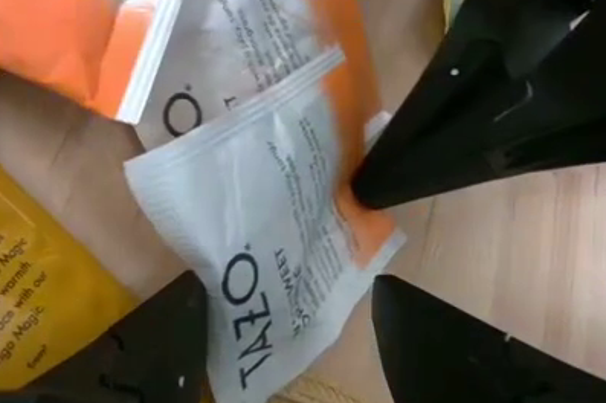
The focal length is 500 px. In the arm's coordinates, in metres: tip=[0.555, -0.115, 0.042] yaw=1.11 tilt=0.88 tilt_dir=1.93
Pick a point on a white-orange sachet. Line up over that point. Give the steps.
White-orange sachet: at (270, 255)
Where the gripper would land: (276, 295)
Gap right in the image: about -0.003 m
Gap up in the image: about 0.009 m
Image right, in the arm's axes = (cos(yaw), sin(yaw)) = (cos(1.11), sin(1.11)) = (0.445, 0.896)
Image up, in the arm's axes = (-sin(yaw), cos(yaw)) = (-0.896, 0.445)
Move = gap right * image right + gap up * image up = -0.003 * (0.445, 0.896) + 0.009 * (-0.896, 0.445) = (-0.009, 0.001) m
New position = tip + move = (0.555, -0.115) + (-0.009, 0.001) = (0.546, -0.114) m
Length of the move = sqrt((-0.009)^2 + 0.001^2) = 0.009 m
Lined up before the move (within 0.02 m)? 0.009 < 0.02, so yes
